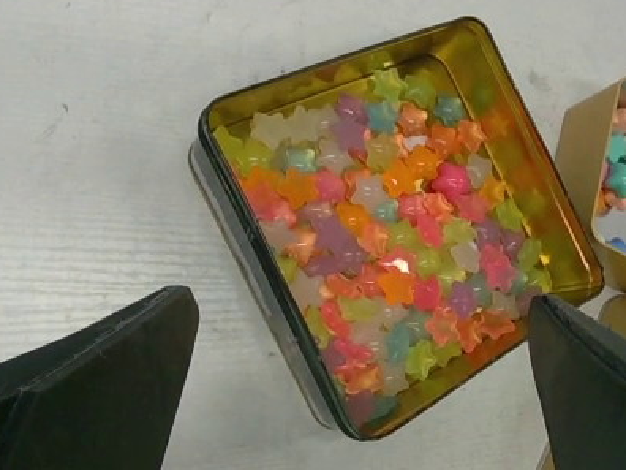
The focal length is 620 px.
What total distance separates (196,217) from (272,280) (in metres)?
0.064

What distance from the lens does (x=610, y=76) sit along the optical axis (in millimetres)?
426

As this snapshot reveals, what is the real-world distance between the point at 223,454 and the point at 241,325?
6.3 centimetres

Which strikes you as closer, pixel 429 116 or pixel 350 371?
pixel 350 371

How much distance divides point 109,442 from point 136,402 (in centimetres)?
1.2

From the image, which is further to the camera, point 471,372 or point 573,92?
point 573,92

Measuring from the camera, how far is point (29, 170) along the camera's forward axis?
0.305 m

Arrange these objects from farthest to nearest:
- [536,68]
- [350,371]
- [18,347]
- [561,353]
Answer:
1. [536,68]
2. [350,371]
3. [18,347]
4. [561,353]

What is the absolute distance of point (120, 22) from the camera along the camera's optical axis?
330mm

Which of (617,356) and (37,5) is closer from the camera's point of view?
(617,356)

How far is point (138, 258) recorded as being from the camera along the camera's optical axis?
0.312m

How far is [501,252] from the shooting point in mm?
358

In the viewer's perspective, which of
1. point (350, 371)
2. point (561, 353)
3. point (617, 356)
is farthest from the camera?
point (350, 371)

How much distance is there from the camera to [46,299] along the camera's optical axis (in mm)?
297

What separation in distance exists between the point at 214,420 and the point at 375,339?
0.293 ft

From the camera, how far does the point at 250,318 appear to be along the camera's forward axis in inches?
12.68

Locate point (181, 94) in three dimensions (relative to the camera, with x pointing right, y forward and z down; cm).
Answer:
(-6.8, 33.3, -7.3)

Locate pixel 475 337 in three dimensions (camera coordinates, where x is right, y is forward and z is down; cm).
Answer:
(9.2, 34.4, 5.8)

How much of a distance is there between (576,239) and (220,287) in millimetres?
196

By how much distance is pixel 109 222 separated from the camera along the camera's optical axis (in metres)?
0.311

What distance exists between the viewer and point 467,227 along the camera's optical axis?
35.5 cm

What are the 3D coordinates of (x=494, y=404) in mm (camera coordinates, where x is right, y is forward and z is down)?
(105, 353, 99)

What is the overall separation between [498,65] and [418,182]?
7.9cm
